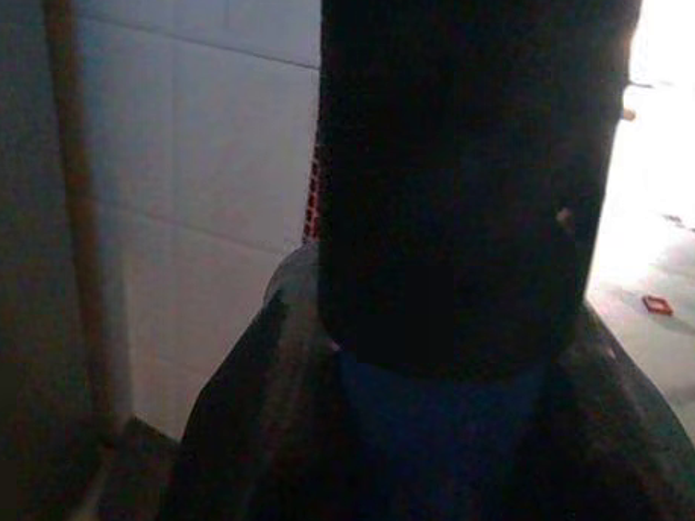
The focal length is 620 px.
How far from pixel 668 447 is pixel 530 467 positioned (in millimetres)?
14

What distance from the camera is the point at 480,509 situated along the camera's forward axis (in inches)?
2.65

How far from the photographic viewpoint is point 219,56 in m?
0.66

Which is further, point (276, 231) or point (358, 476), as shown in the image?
point (276, 231)

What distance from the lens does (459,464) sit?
0.06 metres

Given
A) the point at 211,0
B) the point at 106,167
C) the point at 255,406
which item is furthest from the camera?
the point at 106,167

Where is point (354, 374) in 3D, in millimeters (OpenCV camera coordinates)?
(1, 11, 62)

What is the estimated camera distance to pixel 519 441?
0.06 meters

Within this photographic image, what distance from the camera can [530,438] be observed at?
0.07 meters

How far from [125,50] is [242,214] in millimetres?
227

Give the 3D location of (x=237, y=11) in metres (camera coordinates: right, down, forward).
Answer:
(-0.113, -0.256, 0.627)

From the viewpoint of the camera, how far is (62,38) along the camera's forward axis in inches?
28.10

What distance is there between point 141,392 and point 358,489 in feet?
3.16

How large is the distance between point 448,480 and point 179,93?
0.70m

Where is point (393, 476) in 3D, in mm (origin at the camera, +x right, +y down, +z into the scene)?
(5, 22, 64)

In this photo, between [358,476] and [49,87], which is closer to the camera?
[358,476]

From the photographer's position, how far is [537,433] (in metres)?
0.07

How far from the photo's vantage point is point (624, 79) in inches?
2.44

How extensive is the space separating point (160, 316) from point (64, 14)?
403 millimetres

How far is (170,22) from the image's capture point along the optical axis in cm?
65.9

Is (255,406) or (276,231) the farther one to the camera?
(276,231)

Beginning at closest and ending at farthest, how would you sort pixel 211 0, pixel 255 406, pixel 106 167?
pixel 255 406 → pixel 211 0 → pixel 106 167

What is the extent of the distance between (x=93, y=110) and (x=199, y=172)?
6.06 inches
